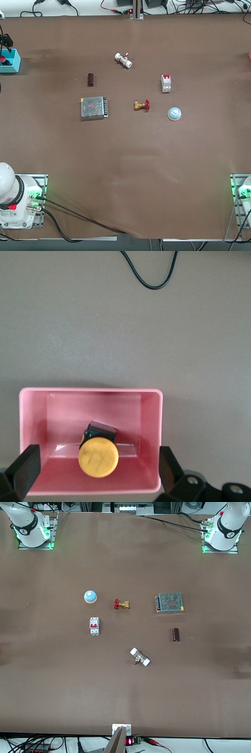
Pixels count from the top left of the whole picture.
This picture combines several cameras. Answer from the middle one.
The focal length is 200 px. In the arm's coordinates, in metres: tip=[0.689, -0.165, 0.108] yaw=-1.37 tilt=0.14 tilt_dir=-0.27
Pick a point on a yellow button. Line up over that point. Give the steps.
Yellow button: at (97, 456)
Where the gripper would land: (101, 438)
Error right in the image ≈ -0.003 m
Error up in the image ≈ -0.017 m
Image right, in the arm's axes = (cos(yaw), sin(yaw)) = (cos(-1.37), sin(-1.37)) = (0.199, -0.980)
Image up, in the arm's axes = (-sin(yaw), cos(yaw)) = (0.980, 0.199)
Move = error right * image right + error up * image up = -0.003 * (0.199, -0.980) + (-0.017) * (0.980, 0.199) = (-0.017, 0.000) m
New position = tip + move = (0.689, -0.165) + (-0.017, 0.000) = (0.672, -0.165) m
Length of the move = sqrt((-0.017)^2 + 0.000^2) = 0.017 m
Lined up before moving (within 0.02 m)? 0.017 < 0.02, so yes
